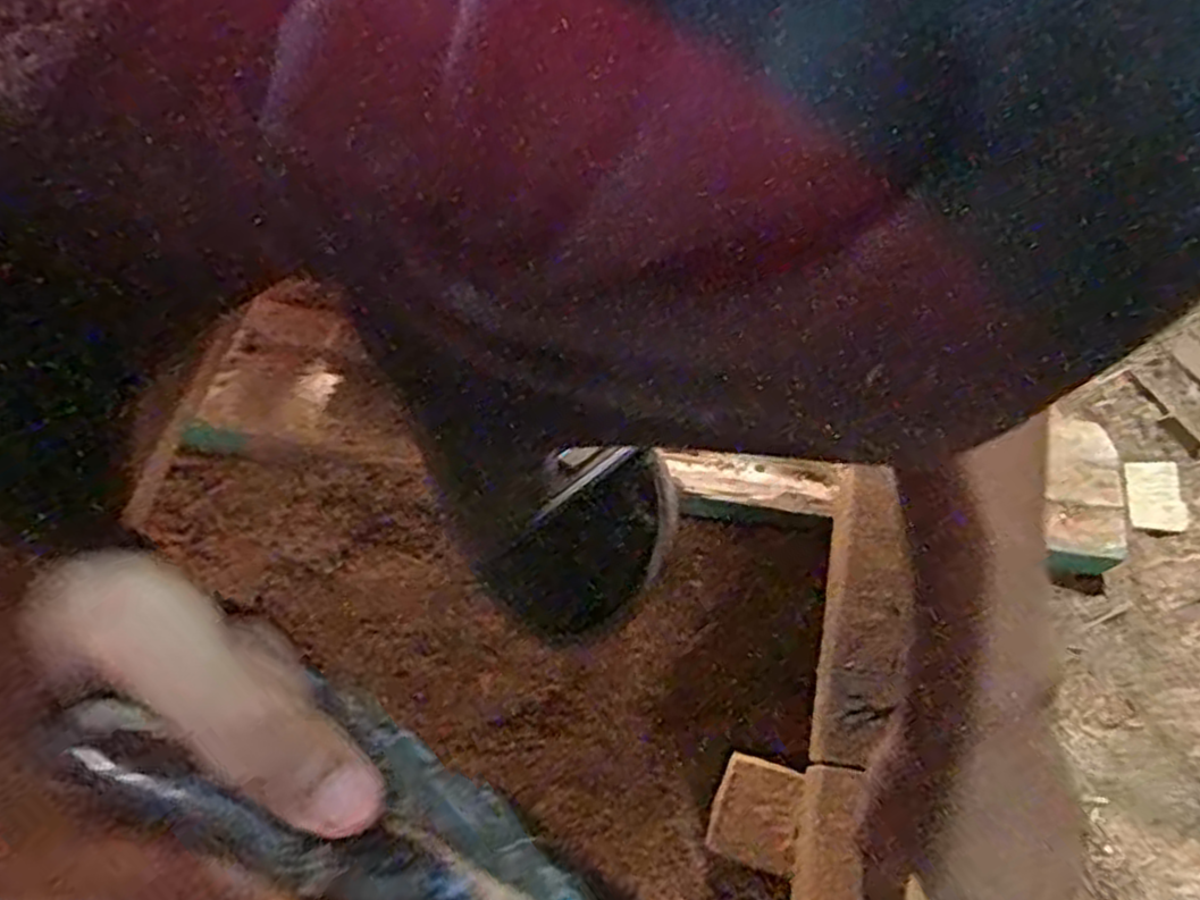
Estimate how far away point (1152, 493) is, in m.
0.515
